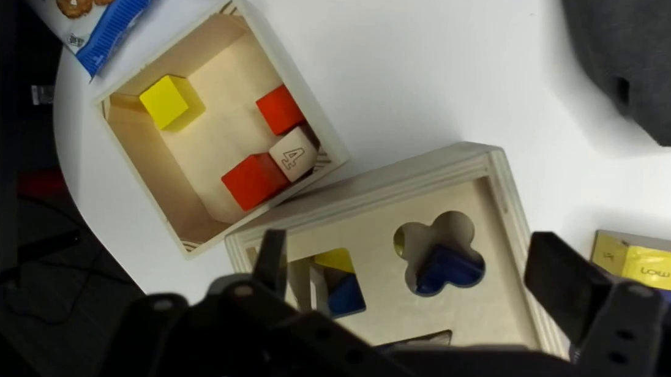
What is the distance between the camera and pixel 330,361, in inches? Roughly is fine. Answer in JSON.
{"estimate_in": 3}
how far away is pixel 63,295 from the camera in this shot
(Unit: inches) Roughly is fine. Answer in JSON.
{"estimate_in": 52}
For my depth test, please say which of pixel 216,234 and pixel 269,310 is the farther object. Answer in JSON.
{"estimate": "pixel 216,234"}
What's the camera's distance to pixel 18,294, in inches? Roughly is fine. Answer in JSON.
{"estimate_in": 53}
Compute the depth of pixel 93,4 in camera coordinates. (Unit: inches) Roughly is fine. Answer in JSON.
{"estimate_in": 14}
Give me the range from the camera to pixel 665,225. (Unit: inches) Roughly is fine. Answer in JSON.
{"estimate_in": 13}
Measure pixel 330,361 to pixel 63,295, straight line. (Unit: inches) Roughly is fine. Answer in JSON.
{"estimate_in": 60}
